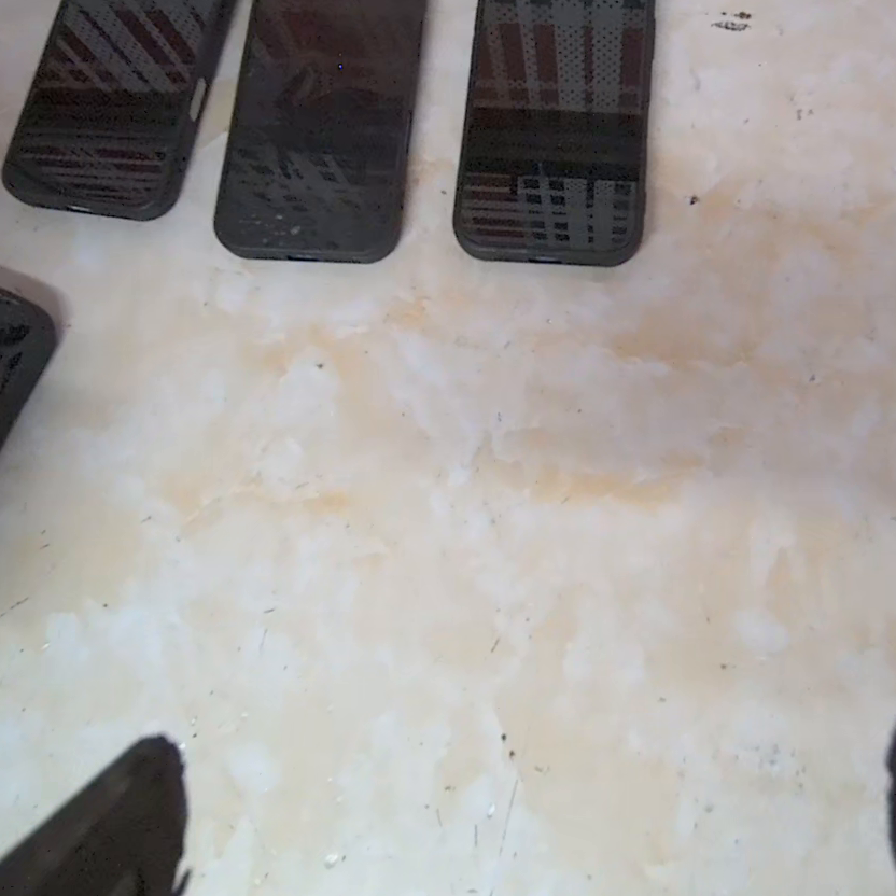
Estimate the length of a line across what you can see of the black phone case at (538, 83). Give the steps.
True size ≈ 7.3 cm
Edge pixels: (469, 79), (649, 90)
Apparent size = √((649 - 469)² + (90 - 79)²) = 180 px
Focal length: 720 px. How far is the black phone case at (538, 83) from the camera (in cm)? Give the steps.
Depth = focal length · true size / apparent size = 720 · 7.3 / 180 = 29.2 cm
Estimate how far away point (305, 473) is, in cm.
26.6
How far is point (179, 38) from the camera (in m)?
0.308
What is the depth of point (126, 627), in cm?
25.6
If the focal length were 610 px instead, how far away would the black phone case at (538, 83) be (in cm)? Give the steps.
Depth = focal length · true size / apparent size = 610 · 7.3 / 180 = 24.7 cm
